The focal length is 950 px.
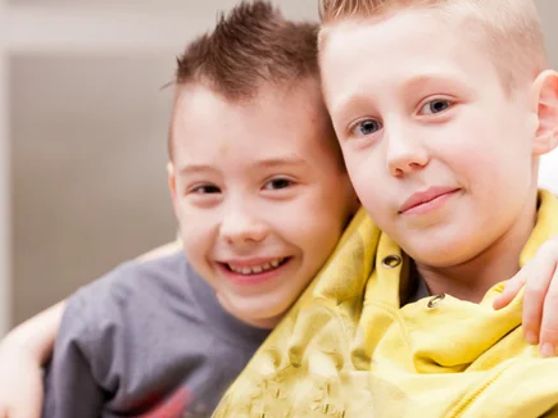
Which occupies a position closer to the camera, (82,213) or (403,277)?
(403,277)

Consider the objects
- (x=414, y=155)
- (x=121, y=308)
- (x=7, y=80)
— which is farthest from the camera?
(x=7, y=80)

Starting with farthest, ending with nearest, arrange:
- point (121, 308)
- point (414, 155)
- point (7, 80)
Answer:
1. point (7, 80)
2. point (121, 308)
3. point (414, 155)

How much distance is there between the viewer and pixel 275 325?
110 centimetres

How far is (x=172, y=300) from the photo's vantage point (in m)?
1.18

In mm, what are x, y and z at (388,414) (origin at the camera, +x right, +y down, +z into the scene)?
(92, 173, 805)

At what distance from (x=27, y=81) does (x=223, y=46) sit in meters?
1.50

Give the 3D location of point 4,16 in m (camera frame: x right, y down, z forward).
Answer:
(-0.68, -0.48, 2.33)

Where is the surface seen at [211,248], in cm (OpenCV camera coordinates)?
(-8, 4, 105)

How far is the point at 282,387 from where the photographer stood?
942mm

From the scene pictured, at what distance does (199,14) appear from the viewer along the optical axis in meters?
2.56

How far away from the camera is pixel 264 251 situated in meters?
1.02

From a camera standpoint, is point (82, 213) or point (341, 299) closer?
point (341, 299)

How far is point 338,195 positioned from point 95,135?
1.59 m

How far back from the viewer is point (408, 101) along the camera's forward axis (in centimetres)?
88

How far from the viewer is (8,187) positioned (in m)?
2.39

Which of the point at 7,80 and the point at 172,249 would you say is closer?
the point at 172,249

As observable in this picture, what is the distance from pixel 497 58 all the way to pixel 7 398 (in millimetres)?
680

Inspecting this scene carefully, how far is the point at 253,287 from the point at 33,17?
1.57m

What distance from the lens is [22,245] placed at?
252 cm

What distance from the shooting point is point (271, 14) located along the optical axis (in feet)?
3.75

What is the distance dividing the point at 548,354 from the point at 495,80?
0.26m

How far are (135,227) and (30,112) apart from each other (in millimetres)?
422
